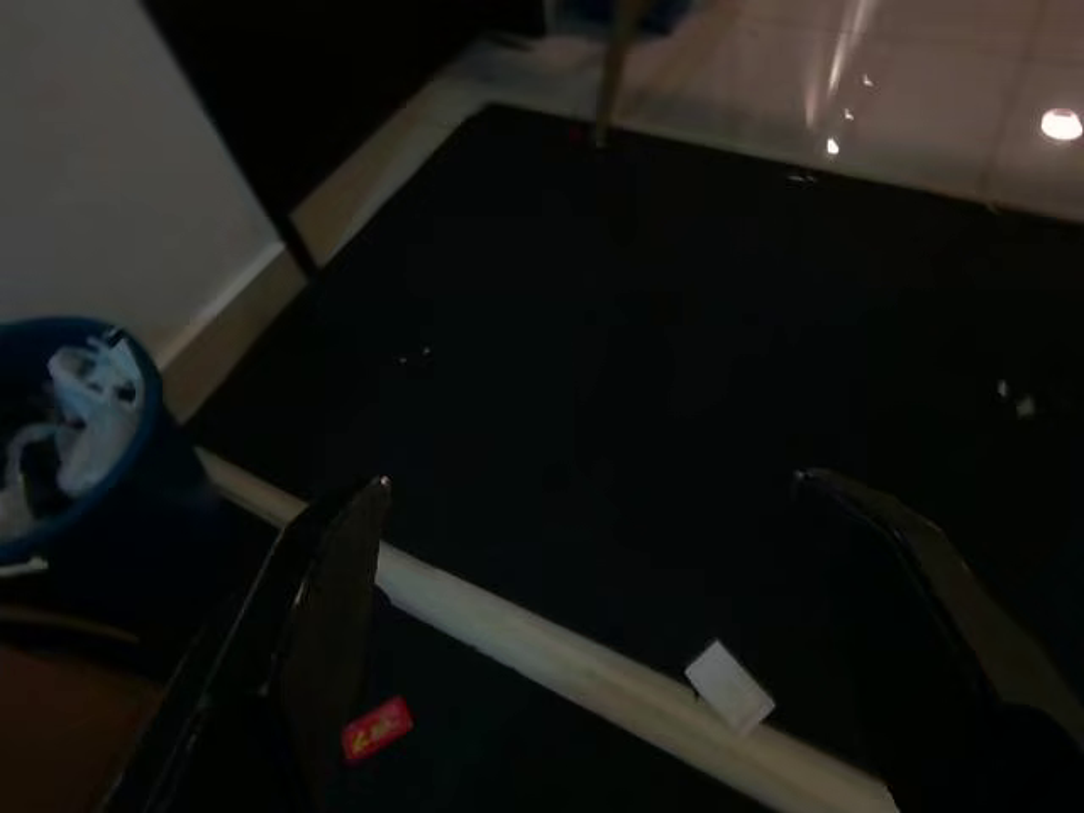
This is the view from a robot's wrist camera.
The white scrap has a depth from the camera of 29.4 inches.
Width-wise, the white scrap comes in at 2.2 inches.
